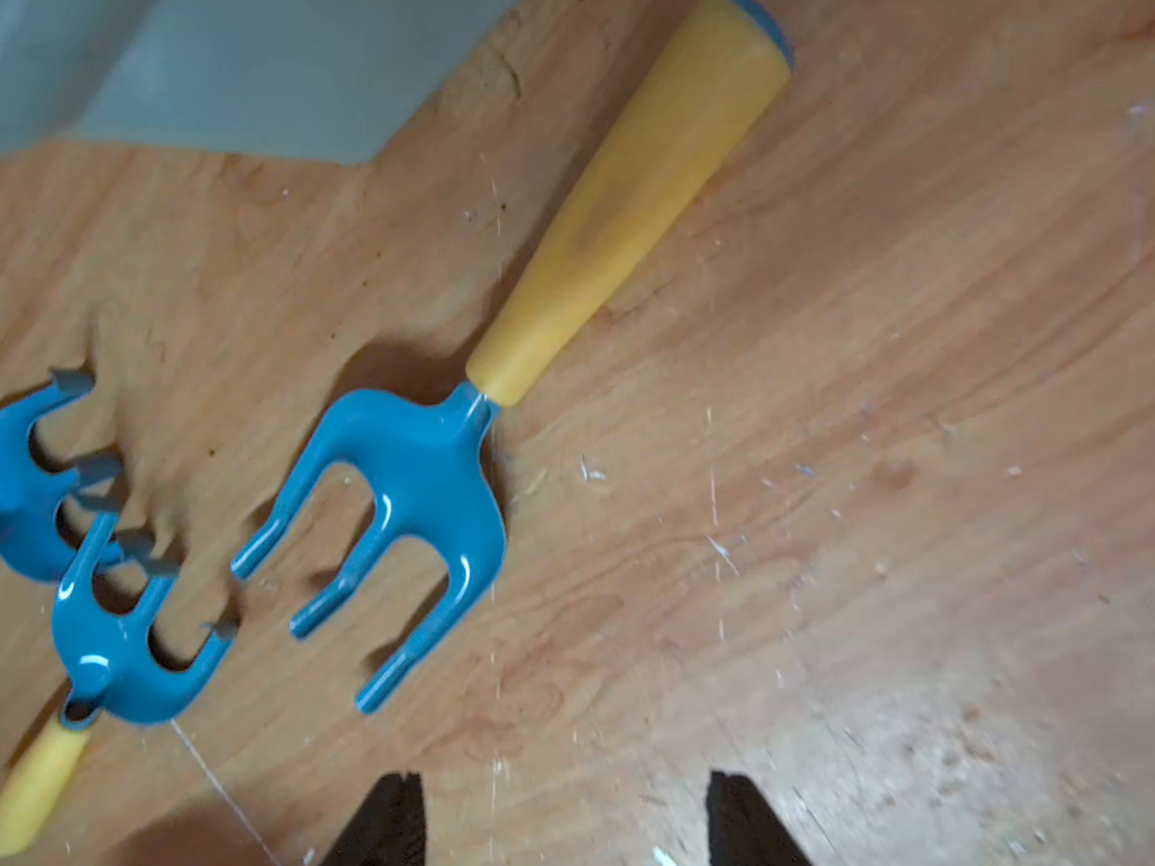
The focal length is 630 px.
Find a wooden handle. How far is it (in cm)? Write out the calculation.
Location: (718, 76)
Edges: (584, 171), (664, 232)
Apparent span = √((664 − 584)² + (232 − 171)²) = 101 px
True span ≈ 2.3 cm
Depth = focal length × true span / apparent span = 630 × 2.3 / 101 = 14.3 cm
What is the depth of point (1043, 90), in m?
0.132
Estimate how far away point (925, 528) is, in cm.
15.6
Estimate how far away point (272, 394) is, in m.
0.219
